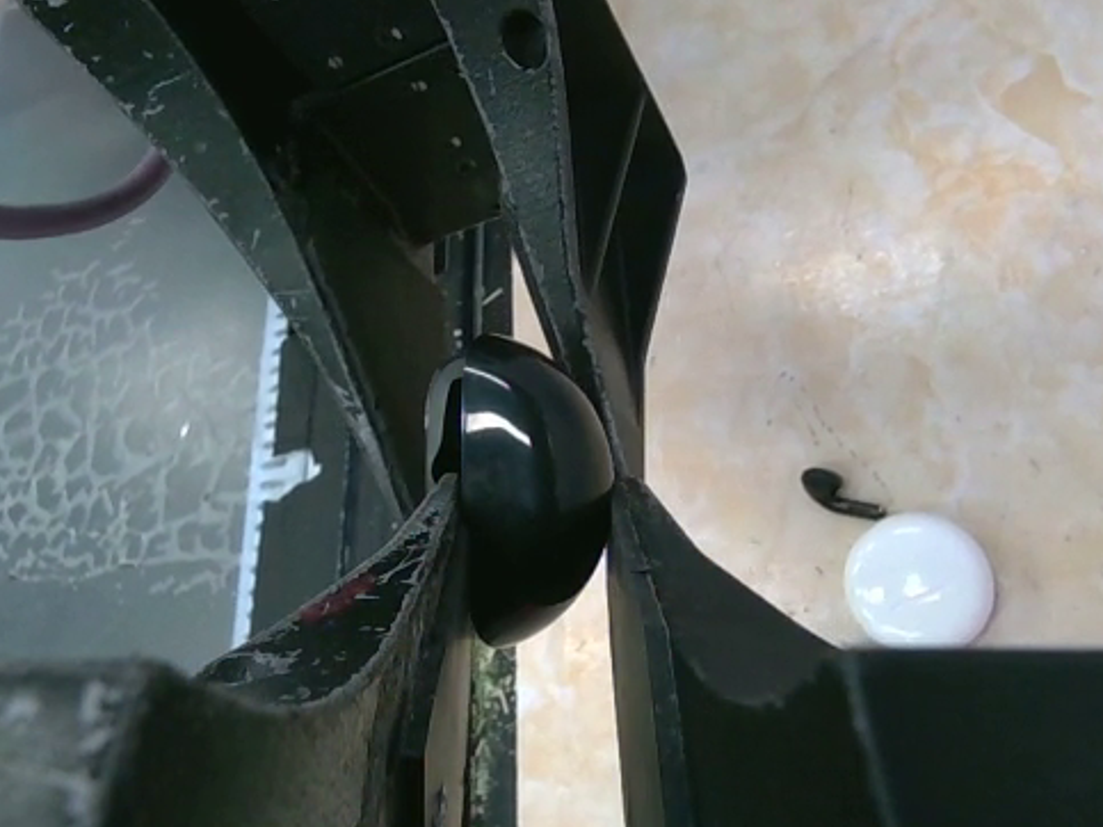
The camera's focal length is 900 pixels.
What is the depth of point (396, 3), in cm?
16.2
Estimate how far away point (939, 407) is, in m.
0.338
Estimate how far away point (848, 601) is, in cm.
31.6
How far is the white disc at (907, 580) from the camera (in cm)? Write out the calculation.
True size ≈ 4.7 cm
Edge pixels: (846, 580), (992, 580)
Size in the image = 992 - 846 = 146 px
Distance = focal length · true size / size in the image = 900 · 4.7 / 146 = 29.0 cm
